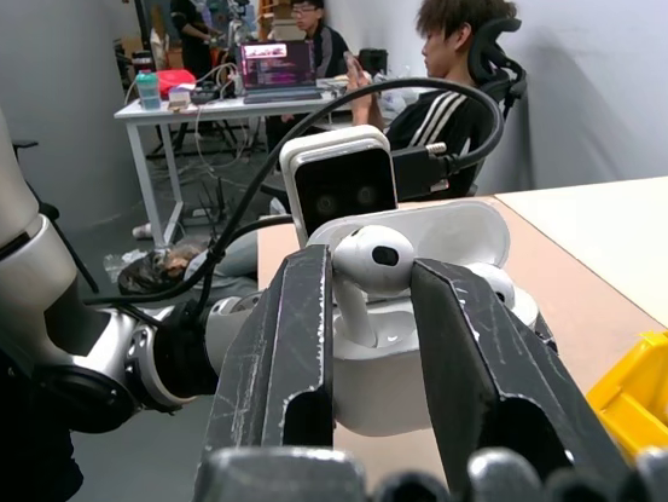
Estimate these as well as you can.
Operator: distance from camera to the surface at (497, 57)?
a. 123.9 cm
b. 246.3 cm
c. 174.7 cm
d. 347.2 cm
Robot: a
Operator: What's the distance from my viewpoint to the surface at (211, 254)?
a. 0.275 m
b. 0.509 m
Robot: a
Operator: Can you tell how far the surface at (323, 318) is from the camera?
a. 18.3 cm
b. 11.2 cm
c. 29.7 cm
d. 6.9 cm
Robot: d
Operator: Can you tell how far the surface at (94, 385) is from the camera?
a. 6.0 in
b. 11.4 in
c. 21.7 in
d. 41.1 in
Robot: b
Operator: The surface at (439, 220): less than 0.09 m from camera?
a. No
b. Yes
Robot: a
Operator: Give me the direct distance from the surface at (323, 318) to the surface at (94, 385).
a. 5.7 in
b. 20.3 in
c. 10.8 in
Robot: c
